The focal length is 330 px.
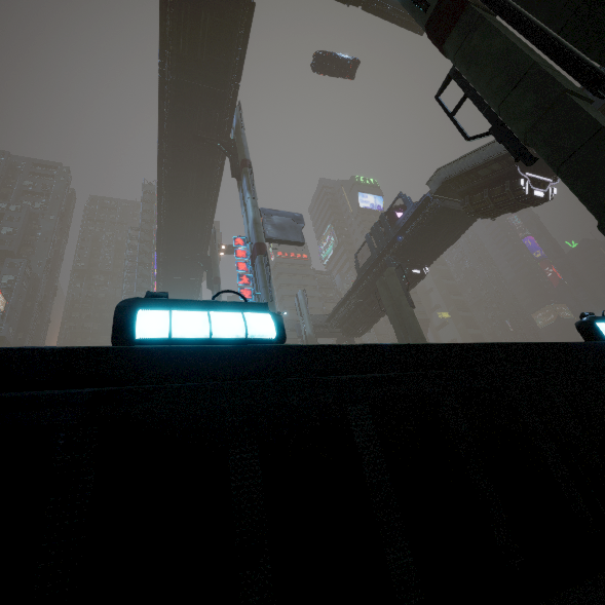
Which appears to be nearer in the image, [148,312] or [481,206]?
[148,312]

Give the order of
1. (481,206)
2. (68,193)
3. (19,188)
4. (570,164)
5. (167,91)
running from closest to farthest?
(570,164) < (481,206) < (167,91) < (19,188) < (68,193)

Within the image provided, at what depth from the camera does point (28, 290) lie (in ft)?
183

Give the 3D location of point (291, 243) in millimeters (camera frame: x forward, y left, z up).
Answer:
(25543, 887, 4488)

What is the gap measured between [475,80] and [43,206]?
83.2m

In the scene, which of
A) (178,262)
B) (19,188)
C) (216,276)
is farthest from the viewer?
(19,188)

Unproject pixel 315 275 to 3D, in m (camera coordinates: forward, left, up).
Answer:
(77.61, -3.10, 6.16)

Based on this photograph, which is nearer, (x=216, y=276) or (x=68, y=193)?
(x=216, y=276)

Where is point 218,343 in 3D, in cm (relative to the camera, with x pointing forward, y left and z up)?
(255, 66, -33)

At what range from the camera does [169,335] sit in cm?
239

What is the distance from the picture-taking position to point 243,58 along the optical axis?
25036 millimetres

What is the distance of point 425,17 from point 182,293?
43290mm

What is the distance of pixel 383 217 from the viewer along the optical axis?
29046mm

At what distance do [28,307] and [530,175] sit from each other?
69.6 m

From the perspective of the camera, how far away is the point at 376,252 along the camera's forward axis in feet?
98.1

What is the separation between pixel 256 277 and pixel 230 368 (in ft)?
63.0

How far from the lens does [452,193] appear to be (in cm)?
2447

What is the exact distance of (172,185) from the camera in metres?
31.7

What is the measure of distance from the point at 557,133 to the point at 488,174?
686 inches

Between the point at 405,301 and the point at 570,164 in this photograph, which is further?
the point at 405,301

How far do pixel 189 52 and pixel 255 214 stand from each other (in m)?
12.2

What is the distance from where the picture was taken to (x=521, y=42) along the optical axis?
6.53 metres

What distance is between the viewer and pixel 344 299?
33983 mm
